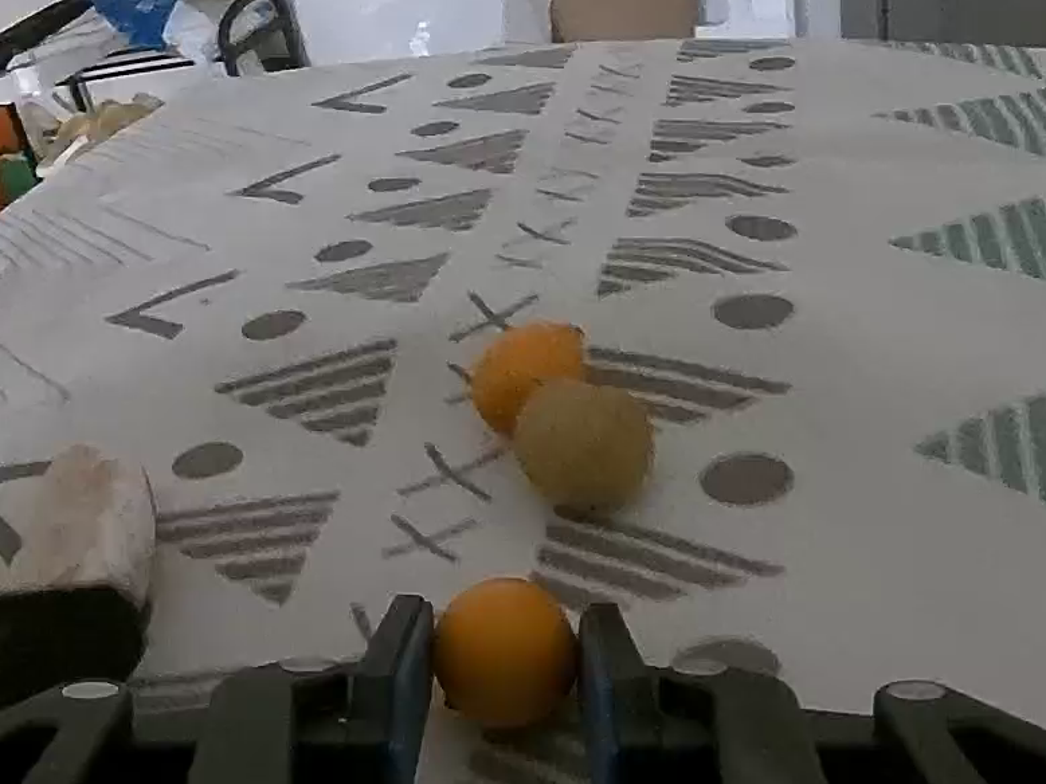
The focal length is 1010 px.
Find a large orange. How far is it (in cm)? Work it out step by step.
Pixel: (501, 649)
Edges: (471, 586), (536, 721)
Apparent size = sqrt((536 - 471)**2 + (721 - 586)**2) = 150 px
Real size ~ 2.0 cm
Distance = focal length * real size / apparent size = 1010 * 2.0 / 150 = 13.5 cm
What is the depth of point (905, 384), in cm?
20.8
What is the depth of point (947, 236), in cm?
25.3
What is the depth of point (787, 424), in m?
0.206
